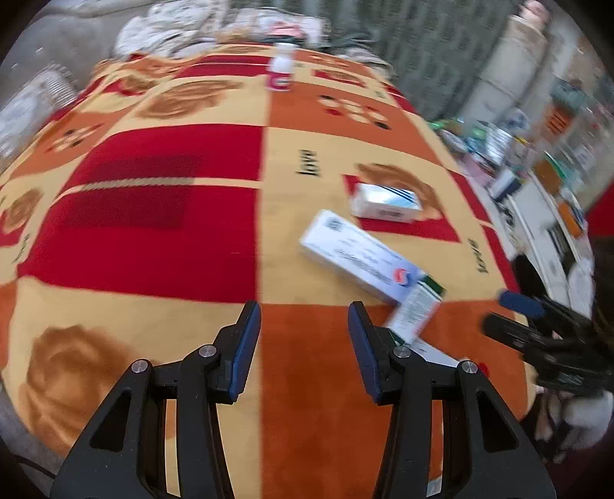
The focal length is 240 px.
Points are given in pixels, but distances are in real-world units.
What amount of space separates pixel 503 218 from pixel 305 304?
1.904m

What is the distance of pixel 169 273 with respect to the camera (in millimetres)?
167

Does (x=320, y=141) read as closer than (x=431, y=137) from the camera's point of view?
Yes

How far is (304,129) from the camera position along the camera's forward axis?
31.9 cm

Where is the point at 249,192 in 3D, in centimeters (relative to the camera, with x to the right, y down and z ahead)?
(-5.5, -5.9, 23.0)

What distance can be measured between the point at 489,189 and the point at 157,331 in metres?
2.213

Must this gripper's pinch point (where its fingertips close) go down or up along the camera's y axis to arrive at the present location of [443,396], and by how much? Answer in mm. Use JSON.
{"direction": "down", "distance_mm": 19}

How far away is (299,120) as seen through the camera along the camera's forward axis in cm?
33.1

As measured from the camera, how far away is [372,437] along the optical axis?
0.132m

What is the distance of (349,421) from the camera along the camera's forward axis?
0.451 feet

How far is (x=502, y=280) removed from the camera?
0.256 m

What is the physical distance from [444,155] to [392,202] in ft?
1.041

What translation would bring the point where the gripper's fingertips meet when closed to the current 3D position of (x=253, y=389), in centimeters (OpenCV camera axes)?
(-3.4, 5.9, 0.8)

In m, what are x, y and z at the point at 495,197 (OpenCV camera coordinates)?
(1.554, -0.434, 1.423)

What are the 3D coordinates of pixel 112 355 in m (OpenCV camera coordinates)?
(-0.142, 0.077, 0.119)

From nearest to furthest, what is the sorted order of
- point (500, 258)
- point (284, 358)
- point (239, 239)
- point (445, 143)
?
point (284, 358), point (239, 239), point (500, 258), point (445, 143)

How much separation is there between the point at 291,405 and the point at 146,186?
0.247m

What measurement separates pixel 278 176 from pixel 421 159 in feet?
0.906

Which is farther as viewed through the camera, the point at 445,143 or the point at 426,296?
the point at 445,143

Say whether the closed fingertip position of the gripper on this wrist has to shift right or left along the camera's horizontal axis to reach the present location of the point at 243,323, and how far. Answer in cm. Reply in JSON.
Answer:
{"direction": "left", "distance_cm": 2.6}

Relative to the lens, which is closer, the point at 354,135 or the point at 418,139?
the point at 354,135

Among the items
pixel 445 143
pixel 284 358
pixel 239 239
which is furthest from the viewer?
pixel 445 143

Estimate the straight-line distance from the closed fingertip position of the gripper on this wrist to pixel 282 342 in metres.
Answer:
0.047

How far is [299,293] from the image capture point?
0.607 ft

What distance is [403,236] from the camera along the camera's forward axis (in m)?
0.246

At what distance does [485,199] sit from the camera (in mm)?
1406

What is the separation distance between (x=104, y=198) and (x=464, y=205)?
0.503 meters
